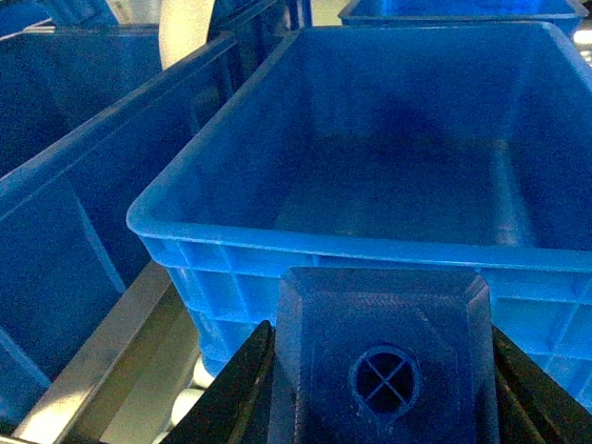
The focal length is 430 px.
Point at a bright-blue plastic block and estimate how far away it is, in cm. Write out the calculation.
Location: (383, 383)
Edges: (274, 368), (494, 369)
Span in pixels = √((494 - 274)² + (369 - 368)²) = 220 px
Real span ≈ 4.0 cm
Distance from the camera = focal length × real span / span in pixels = 430 × 4.0 / 220 = 7.8 cm
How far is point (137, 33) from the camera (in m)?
0.62
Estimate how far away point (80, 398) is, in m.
0.33
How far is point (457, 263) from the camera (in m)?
0.21
